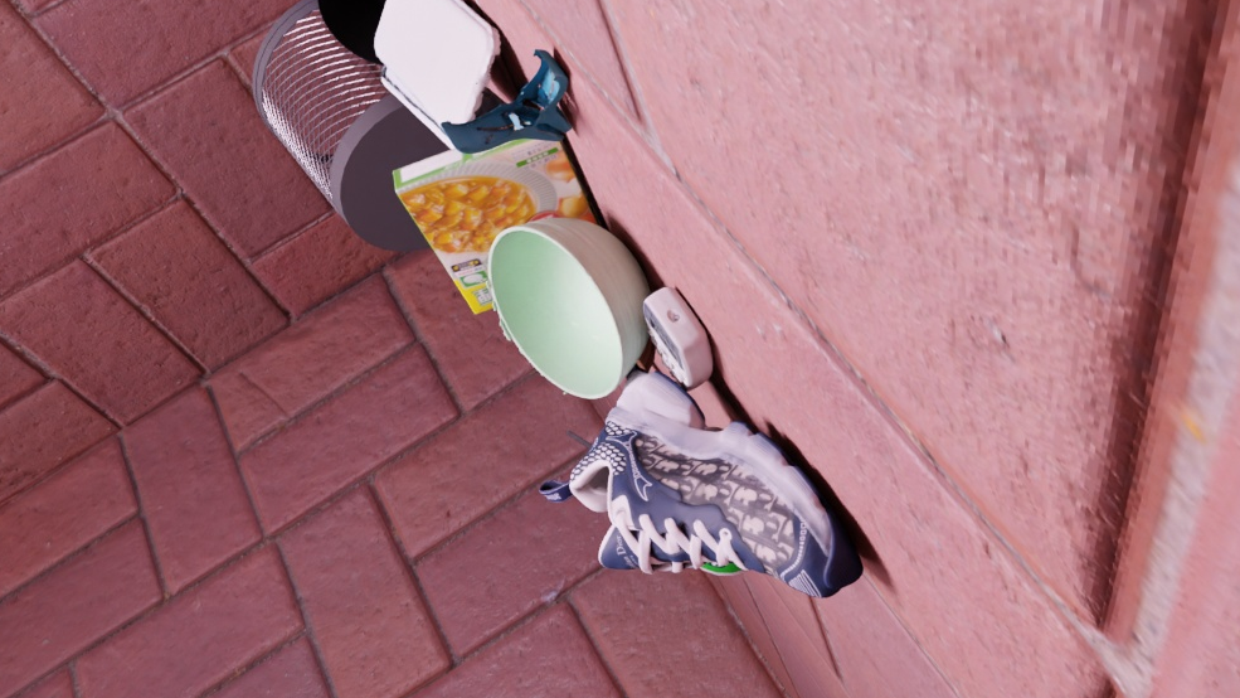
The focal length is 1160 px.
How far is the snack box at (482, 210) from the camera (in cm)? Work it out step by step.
Edge pixels: (400, 167), (492, 310)
Actual size parallel to the image plane ≈ 13.8 cm
Size in the image = √((492 − 400)² + (310 − 167)²) = 170 px
Distance from the camera = focal length × actual size ÷ size in the image = 1160 × 13.8 ÷ 170 = 94.2 cm
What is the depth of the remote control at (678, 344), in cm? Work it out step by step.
Edge pixels: (655, 291), (703, 383)
Actual size parallel to the image plane ≈ 7.7 cm
Size in the image = √((703 − 655)² + (383 − 291)²) = 104 px
Distance from the camera = focal length × actual size ÷ size in the image = 1160 × 7.7 ÷ 104 = 85.9 cm
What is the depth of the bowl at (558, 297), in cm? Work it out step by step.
Edge pixels: (575, 218), (575, 396)
Actual size parallel to the image plane ≈ 14.1 cm
Size in the image = 396 − 218 = 178 px
Distance from the camera = focal length × actual size ÷ size in the image = 1160 × 14.1 ÷ 178 = 91.9 cm
